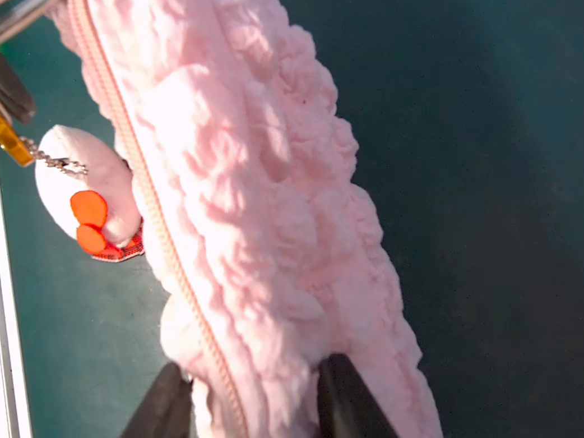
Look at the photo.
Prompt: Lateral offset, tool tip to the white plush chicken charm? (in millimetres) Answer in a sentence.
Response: I need to move sideways to line up with the white plush chicken charm, and the move is 91mm left.

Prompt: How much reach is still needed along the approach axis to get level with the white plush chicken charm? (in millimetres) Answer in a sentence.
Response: The forward distance from the fingertips along the tool axis to the white plush chicken charm is 119mm.

